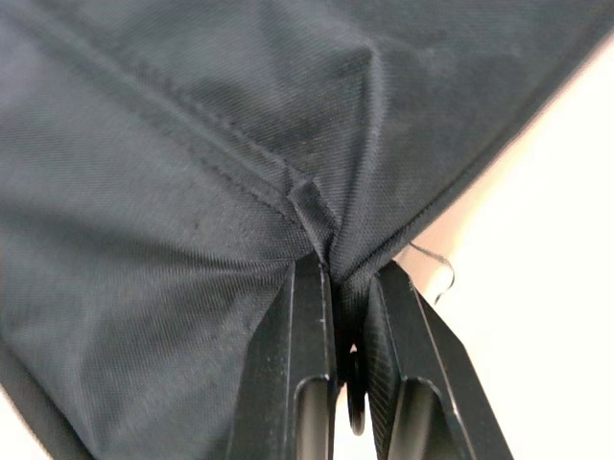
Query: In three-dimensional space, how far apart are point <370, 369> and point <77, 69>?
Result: My estimate is 11.7 cm.
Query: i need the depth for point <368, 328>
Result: The depth is 7.2 cm.
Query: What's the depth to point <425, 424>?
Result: Estimated at 5.9 cm.
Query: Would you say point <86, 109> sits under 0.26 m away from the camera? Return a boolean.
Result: True
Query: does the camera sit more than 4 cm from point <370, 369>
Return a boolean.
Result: True
